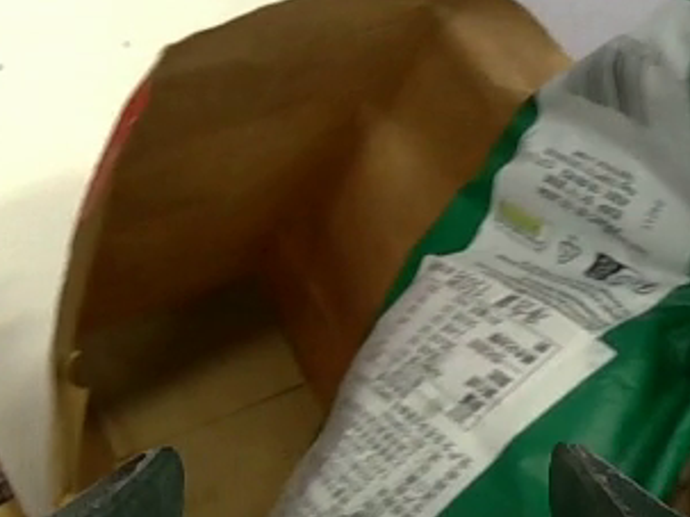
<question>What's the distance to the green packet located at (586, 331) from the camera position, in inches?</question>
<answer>8.1in</answer>
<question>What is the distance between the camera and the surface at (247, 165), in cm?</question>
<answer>36.5cm</answer>
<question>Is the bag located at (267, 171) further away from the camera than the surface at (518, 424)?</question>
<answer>yes</answer>
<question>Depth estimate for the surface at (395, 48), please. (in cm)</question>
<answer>32.8cm</answer>
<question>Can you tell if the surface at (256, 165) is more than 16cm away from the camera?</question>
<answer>yes</answer>
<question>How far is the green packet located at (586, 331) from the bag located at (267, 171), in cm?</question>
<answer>19.9cm</answer>
